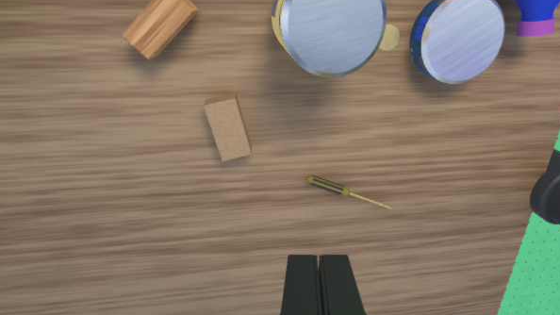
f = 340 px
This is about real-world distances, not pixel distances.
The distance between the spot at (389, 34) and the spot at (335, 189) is 0.178 m.
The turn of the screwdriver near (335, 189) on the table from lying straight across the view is 23 deg.
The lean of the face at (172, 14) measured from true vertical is 90 deg.
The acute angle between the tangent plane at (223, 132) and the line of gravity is 90 deg.
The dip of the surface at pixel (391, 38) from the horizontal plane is 0 deg.
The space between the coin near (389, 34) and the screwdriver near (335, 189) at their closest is 0.155 m.
